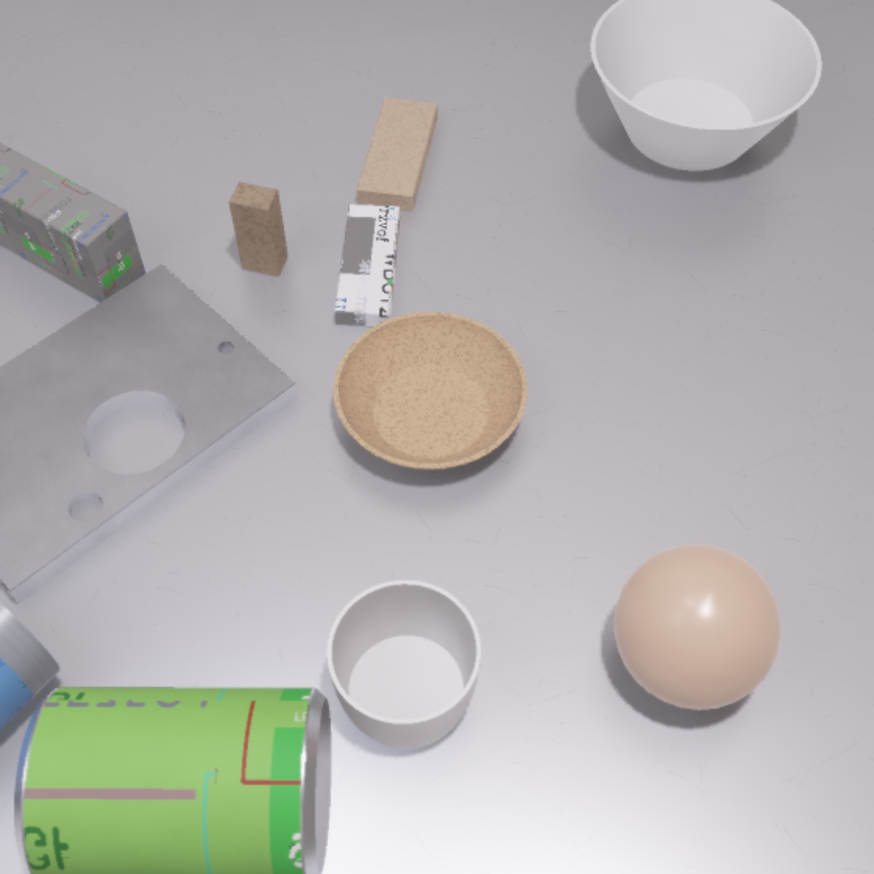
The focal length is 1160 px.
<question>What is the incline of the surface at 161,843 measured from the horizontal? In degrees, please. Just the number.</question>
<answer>52</answer>
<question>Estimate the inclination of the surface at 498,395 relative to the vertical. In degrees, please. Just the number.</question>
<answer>44</answer>
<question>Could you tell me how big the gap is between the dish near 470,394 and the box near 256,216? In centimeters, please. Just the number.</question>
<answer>7.7</answer>
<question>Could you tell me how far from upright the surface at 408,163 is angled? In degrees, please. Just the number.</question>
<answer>90</answer>
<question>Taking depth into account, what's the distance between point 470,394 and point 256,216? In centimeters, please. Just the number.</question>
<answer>14.8</answer>
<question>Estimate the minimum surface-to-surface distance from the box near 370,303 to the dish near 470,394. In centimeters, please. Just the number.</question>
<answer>1.6</answer>
